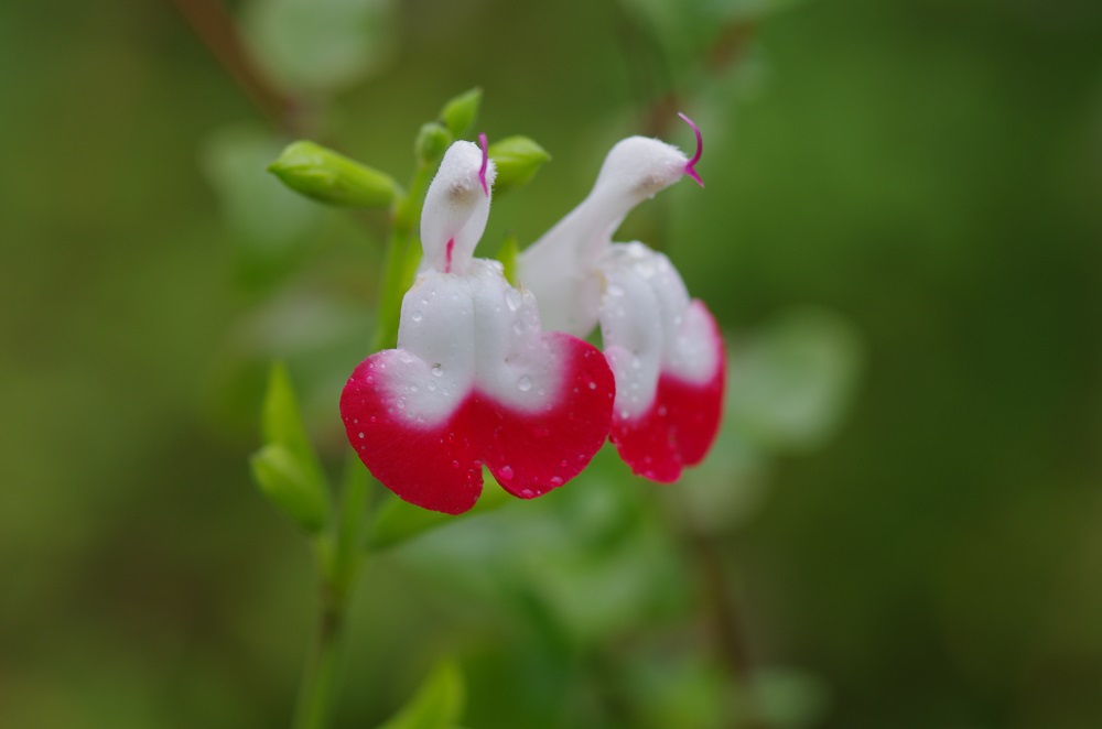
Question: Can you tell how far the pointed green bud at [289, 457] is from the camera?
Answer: 11.3 centimetres

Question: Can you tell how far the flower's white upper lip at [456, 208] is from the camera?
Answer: 10.6 centimetres

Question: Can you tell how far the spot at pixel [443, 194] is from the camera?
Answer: 10.5 centimetres

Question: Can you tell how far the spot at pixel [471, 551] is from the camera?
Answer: 15.7 centimetres

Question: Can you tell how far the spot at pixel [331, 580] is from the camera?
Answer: 11.5 centimetres

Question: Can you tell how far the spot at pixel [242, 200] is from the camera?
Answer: 14.2 centimetres

